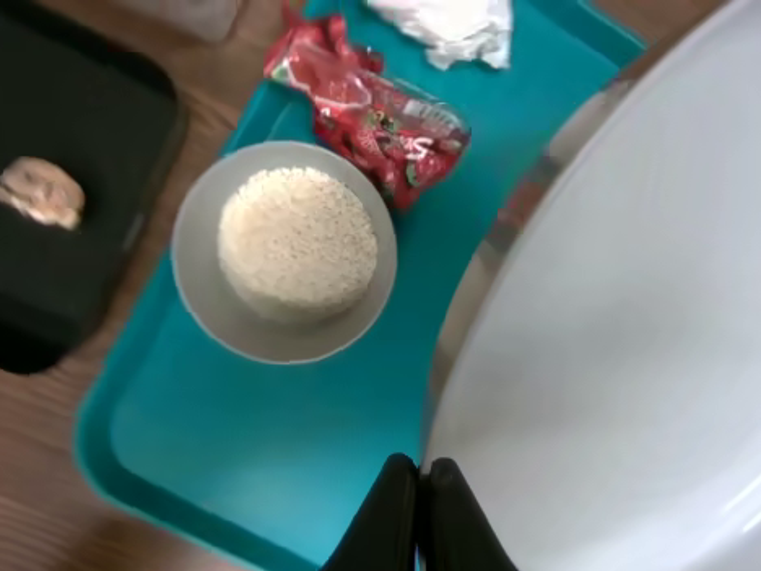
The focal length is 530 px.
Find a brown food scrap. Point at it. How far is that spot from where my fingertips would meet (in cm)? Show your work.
Where the fingertips would meet: pixel (415, 481), depth ≈ 9.5 cm
Brown food scrap: pixel (39, 192), depth ≈ 30.0 cm
Forward = object depth − fingertip depth = 30.0 − 9.5 = 20.5 cm
Right of the fingertips ≈ -21.8 cm
Down from the fingertips ≈ -9.2 cm
Straight-line distance = √(forward² + right² + down²) = √(20.5² + (-21.8)² + (-9.2)²) = 31.3 cm
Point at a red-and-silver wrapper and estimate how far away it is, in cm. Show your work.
Pixel: (371, 119)
Opposite edges: (285, 35), (444, 178)
Apparent size = √((444 − 285)² + (178 − 35)²) = 214 px
True size ≈ 11.5 cm
Distance = focal length × true size / apparent size = 530 × 11.5 / 214 = 28.5 cm
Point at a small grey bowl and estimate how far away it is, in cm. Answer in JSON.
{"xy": [285, 249], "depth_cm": 31.8}
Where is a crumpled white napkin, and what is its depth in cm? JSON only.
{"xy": [444, 25], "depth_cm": 30.2}
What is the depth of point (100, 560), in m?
0.34
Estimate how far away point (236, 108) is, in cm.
32.3
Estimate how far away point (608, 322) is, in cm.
11.8
